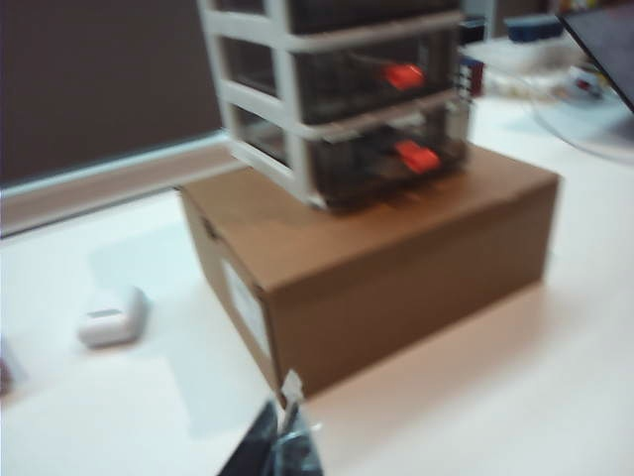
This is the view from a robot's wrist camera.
Question: Find the depth of the spot at (431, 305). In inches, please.
Answer: About 12.3 inches

Question: So which is further, the spot at (427, 431) or the spot at (112, 191)?
Answer: The spot at (112, 191)

Question: What's the range from the camera to the spot at (26, 35) in inches?
Answer: About 21.6 inches

Question: How far away from the viewer does the spot at (380, 386) sit in inches?
Answer: About 11.3 inches

Question: Which of the spot at (31, 289) or the spot at (480, 64) is the shorter distance from the camera?
Answer: The spot at (31, 289)

Question: How far from the spot at (480, 64) is the spot at (31, 289) in inches?
Answer: About 31.0 inches

Question: Work out how far the spot at (431, 305) is from the spot at (26, 35). In inches, please.
Answer: About 22.8 inches

